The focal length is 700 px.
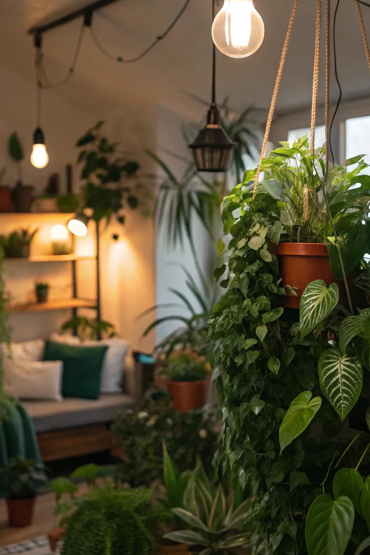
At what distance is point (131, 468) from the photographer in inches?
145

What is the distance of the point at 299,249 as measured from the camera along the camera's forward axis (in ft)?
6.13

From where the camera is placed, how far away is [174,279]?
5057 millimetres

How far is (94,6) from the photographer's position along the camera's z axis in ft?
12.6

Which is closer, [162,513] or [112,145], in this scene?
[162,513]

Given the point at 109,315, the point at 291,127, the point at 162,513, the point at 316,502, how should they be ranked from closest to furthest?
the point at 316,502, the point at 162,513, the point at 291,127, the point at 109,315

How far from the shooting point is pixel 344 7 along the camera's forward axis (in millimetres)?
2772

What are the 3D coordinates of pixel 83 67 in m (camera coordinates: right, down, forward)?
(-0.69, -1.44, 4.73)

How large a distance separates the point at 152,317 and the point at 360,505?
11.2 feet

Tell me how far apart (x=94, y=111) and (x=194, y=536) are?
3797 millimetres

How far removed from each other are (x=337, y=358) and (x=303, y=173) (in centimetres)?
54

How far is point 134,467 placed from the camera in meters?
3.70

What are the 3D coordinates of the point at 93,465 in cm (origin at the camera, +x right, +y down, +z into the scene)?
(-47, 96, 358)

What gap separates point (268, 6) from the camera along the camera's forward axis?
309 cm

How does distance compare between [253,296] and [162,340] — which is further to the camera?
[162,340]

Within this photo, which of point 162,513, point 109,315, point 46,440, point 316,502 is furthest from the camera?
point 109,315

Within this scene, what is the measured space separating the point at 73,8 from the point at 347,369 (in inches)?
122

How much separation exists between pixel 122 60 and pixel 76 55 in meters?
0.51

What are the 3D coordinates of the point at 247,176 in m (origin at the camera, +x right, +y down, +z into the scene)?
(0.18, -0.30, 2.06)

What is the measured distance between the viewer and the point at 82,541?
271cm

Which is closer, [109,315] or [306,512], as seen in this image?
[306,512]

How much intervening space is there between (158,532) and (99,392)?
231 cm

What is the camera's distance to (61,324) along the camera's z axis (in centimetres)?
579
